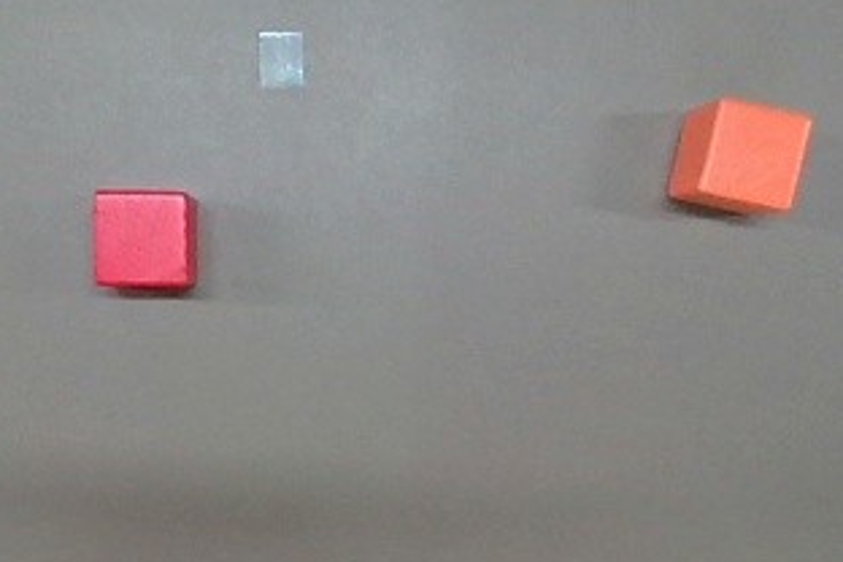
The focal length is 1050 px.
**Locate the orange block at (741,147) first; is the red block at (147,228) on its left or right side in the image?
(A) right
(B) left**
B

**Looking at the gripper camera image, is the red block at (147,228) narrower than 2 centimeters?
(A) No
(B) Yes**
A

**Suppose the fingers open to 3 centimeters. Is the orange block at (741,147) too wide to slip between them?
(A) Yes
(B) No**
A

